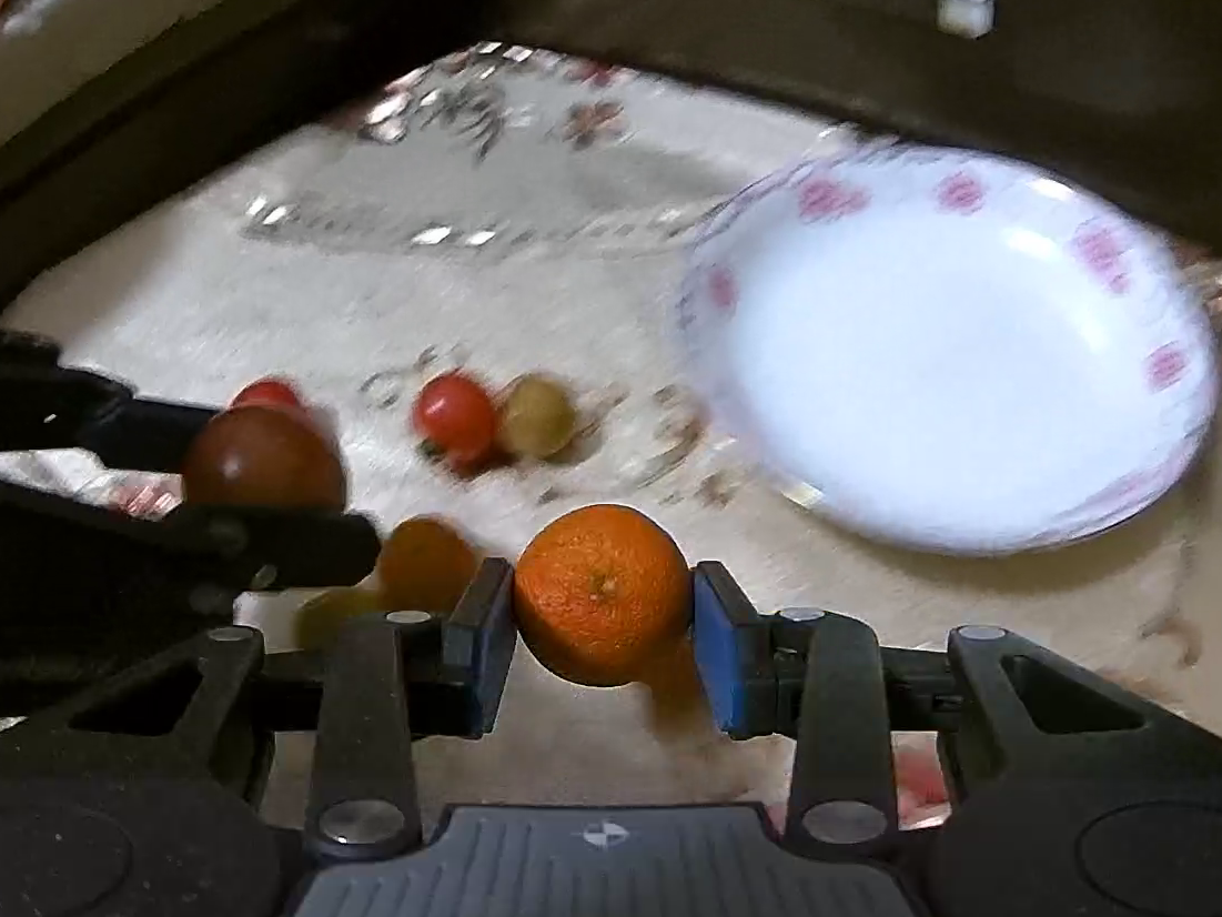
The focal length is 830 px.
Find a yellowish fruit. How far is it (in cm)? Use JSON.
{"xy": [537, 417], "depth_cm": 25.2}
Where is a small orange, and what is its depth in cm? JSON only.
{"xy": [604, 595], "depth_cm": 13.0}
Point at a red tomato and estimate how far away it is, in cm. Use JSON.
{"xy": [454, 417], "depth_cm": 25.2}
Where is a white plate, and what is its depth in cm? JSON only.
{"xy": [1151, 365], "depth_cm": 23.1}
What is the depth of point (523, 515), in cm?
25.0
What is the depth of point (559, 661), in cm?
13.1
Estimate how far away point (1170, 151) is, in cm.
27.1
